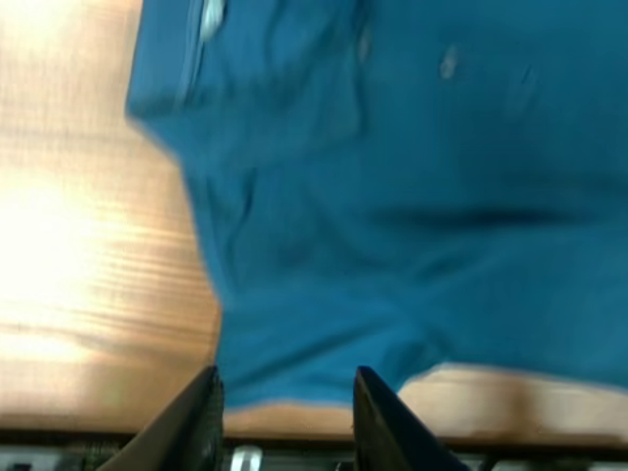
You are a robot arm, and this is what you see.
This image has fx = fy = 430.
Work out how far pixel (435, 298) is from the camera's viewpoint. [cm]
37

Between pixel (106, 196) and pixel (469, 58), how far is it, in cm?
26

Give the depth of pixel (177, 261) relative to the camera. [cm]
32

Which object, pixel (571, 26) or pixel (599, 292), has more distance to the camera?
pixel (599, 292)

